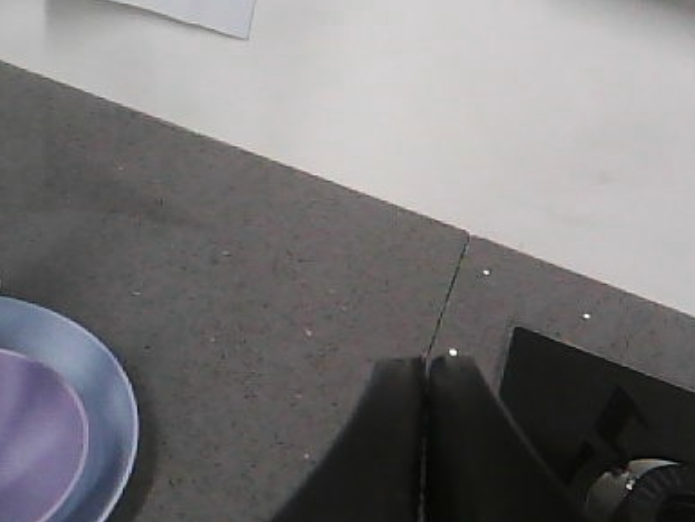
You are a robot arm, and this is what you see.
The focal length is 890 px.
Query: Tell me which of the spot at (389, 235) and the spot at (224, 326) sits nearer to the lens. Reply in plain English.
Result: Weighing the spot at (389, 235) against the spot at (224, 326) for camera distance, the nearer is the spot at (224, 326).
Query: Out of the spot at (484, 302) and the spot at (322, 391), which is closer in? Reply in plain English.
Result: Out of the spot at (484, 302) and the spot at (322, 391), closest to the camera is the spot at (322, 391).
Query: What depth would a depth sensor at the camera report for the spot at (33, 145) in centimetres? A rough figure will do. Reply in plain English.
Result: The camera is separated from the spot at (33, 145) by 78 cm.
Query: Give me the range from the camera to the spot at (542, 94). Measure in centimetres. A rough figure will do. Reply in plain English.
Result: The camera is separated from the spot at (542, 94) by 70 cm.
Query: Distance of the spot at (389, 235) relative to the spot at (542, 94) in centimetres? A rough figure will do. Reply in plain English.
Result: The spot at (389, 235) lies at a distance from the spot at (542, 94) of about 18 cm.
Query: What distance is there between the spot at (224, 326) and the spot at (33, 145) in centimetres? A rough figure will do. Reply in plain English.
Result: distance from the spot at (224, 326) to the spot at (33, 145) is roughly 25 cm
Query: Looking at this photo, what's the depth of the spot at (277, 111) in centimetres? A rough figure will do. Reply in plain English.
Result: The z-distance from the camera to the spot at (277, 111) is 80 cm.
